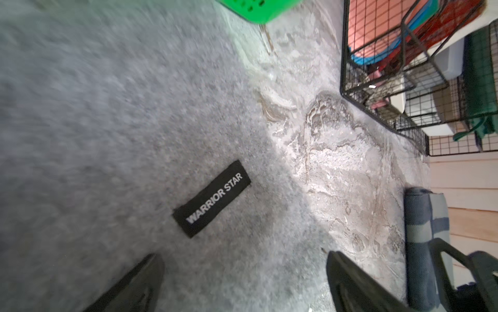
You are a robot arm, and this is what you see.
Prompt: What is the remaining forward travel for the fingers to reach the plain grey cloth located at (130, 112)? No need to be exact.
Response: Looks like 6 cm.

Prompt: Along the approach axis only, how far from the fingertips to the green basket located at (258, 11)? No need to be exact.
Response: Estimated 13 cm.

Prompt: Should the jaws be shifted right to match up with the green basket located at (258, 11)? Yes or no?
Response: yes

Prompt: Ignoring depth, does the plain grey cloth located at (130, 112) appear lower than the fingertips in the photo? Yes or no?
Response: No.

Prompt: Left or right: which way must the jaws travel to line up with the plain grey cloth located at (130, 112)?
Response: Left for the plain grey cloth located at (130, 112).

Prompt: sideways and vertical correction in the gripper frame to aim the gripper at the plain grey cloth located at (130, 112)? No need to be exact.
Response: You'd move 8 cm left and 6 cm up.

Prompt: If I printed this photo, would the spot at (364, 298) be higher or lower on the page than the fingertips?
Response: In the photo, the spot at (364, 298) appears lower than the fingertips.

